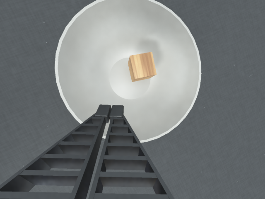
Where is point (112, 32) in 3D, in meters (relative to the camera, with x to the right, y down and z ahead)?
(-0.031, -0.100, 0.149)

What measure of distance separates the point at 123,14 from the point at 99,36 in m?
0.045

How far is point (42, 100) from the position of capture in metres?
0.160

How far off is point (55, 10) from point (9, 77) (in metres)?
0.127

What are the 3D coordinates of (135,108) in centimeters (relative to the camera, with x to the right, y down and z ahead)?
(0.5, 1.6, 17.3)

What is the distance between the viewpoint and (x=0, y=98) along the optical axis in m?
0.152

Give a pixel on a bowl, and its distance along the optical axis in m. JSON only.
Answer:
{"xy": [106, 69], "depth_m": 0.167}

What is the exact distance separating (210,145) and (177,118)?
14.0 centimetres

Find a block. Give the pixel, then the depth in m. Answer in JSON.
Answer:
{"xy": [141, 66], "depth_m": 0.141}

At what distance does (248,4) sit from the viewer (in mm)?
205

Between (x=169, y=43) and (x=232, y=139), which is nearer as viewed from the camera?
(x=169, y=43)

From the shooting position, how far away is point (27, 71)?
15.6 centimetres

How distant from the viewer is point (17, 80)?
154 millimetres

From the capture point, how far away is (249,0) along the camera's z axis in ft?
0.673

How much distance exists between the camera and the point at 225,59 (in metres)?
0.203

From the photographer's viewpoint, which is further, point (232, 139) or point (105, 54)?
point (232, 139)

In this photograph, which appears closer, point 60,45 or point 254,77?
point 60,45

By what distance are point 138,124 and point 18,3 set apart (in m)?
0.262

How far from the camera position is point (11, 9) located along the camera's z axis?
5.91 inches
